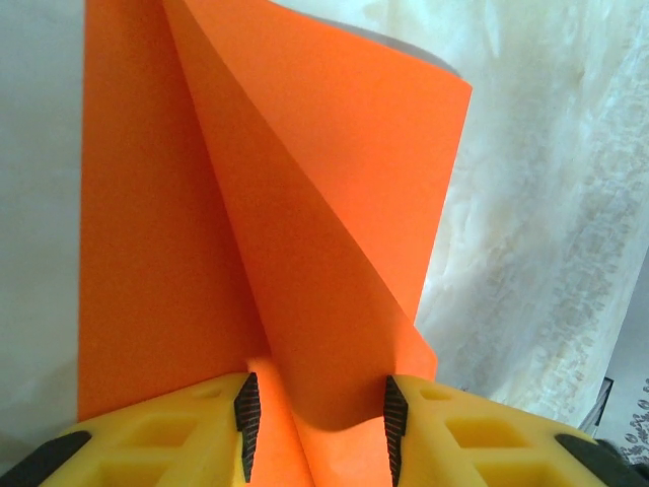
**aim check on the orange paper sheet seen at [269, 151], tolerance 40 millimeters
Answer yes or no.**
no

